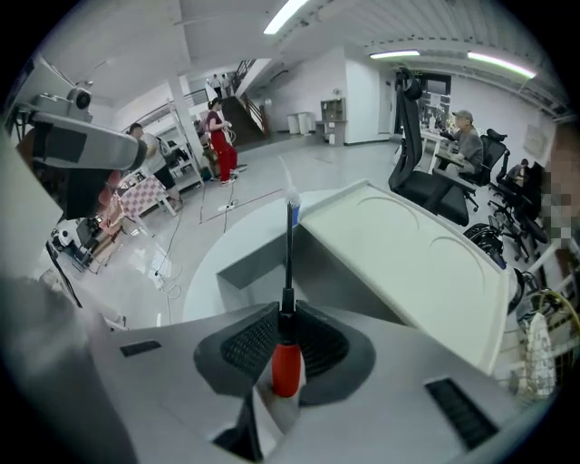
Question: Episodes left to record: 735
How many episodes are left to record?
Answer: There are 735 episodes left to record.

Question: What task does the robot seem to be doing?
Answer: It seems to be holding a tool with a red end over a white round table.

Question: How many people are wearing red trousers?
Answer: One person is wearing red trousers.

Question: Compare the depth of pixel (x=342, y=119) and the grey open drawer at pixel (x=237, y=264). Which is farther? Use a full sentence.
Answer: Of pixel (x=342, y=119) and the grey open drawer at pixel (x=237, y=264), the one sitting further away is pixel (x=342, y=119).

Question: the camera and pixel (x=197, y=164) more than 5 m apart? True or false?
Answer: False

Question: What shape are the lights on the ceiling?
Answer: Long and narrow

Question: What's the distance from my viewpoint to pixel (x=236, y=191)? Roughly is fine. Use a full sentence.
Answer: Along the camera's viewing axis, pixel (x=236, y=191) is 1.9 m out.

